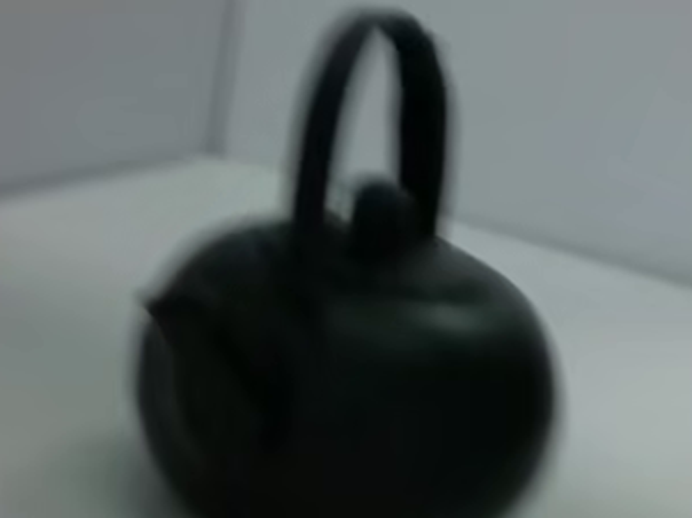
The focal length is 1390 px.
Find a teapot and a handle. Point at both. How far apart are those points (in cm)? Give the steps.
Teapot: at (349, 377), depth ≈ 37.9 cm
Handle: at (420, 74), depth ≈ 43.4 cm
Offset across the image ≈ 9.9 cm
Depth offset = 43.4 - 37.9 = 5.5 cm
Total distance = sqrt(offset across the image^2 + depth offset^2) = sqrt(9.9^2 + 5.5^2) = 11.3 cm
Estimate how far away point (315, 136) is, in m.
0.381
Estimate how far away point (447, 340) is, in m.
0.389
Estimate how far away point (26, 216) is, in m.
0.732
